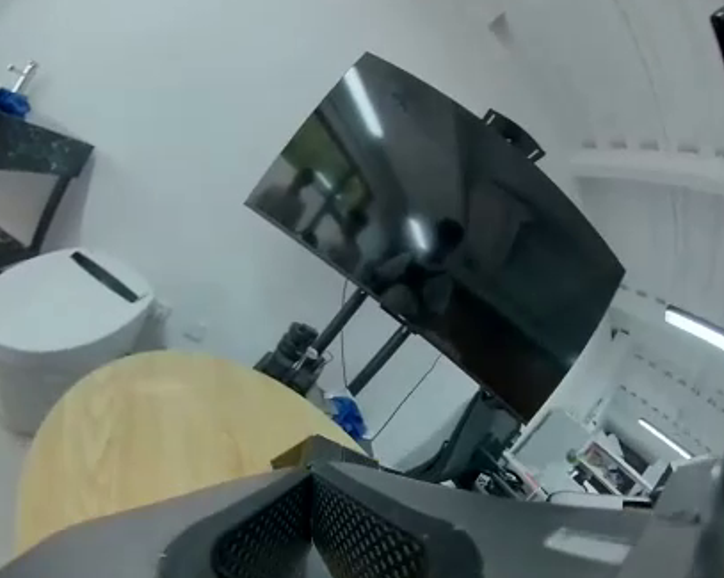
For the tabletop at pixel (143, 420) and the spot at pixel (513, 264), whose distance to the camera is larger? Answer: spot at pixel (513, 264)
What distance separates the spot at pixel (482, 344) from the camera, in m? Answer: 0.802
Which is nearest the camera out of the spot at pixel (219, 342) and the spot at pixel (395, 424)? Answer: spot at pixel (219, 342)
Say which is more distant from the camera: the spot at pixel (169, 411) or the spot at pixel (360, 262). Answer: spot at pixel (360, 262)
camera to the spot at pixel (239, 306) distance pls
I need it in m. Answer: 1.019
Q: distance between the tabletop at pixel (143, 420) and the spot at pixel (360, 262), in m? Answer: 0.653
